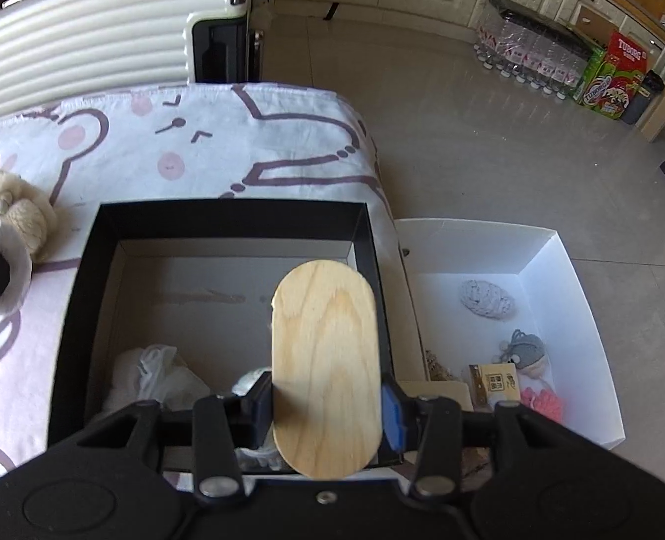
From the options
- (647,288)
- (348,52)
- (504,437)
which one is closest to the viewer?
(504,437)

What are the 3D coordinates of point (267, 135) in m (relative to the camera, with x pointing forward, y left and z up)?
(0.386, 0.072, 0.150)

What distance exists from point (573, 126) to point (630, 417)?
91.8 cm

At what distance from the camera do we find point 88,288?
0.207 metres

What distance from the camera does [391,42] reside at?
99.5cm

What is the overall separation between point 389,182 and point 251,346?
0.448m

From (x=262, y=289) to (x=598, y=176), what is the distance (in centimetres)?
99.2

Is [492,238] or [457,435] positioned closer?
[457,435]

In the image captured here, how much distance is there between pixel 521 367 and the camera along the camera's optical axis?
434 millimetres

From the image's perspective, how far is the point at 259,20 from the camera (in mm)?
407

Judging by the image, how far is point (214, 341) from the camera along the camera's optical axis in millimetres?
254

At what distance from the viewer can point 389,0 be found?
3.282 ft

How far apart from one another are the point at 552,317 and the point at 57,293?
58.8cm

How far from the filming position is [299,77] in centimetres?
79.4

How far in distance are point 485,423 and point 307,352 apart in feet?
0.213

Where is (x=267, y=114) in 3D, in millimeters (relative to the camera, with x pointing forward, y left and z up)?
(408, 76, 186)

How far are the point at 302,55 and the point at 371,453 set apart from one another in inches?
39.13

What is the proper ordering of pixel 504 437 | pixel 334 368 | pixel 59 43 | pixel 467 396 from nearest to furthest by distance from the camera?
pixel 504 437, pixel 334 368, pixel 467 396, pixel 59 43

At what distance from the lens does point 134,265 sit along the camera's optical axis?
273mm

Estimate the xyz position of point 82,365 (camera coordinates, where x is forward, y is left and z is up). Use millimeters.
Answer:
(189, 158, -58)

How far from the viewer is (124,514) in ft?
0.137

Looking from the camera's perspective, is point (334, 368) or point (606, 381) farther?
point (606, 381)

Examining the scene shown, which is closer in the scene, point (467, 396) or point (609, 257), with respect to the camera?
point (467, 396)
